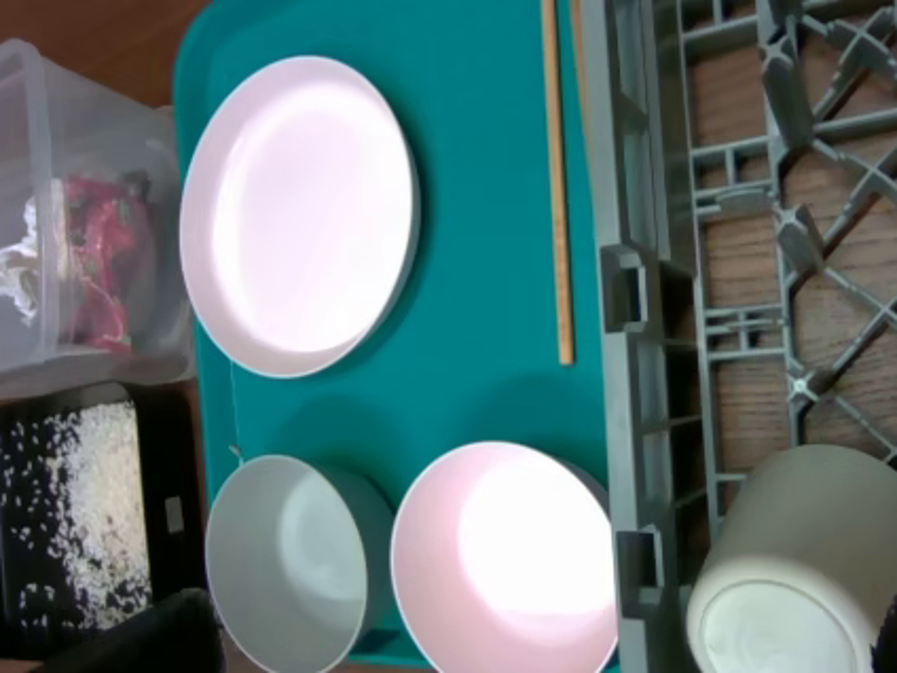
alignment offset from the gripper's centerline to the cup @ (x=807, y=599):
right: 7.1 cm; down: 6.1 cm
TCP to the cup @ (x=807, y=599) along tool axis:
7.4 cm
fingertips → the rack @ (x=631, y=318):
15.6 cm
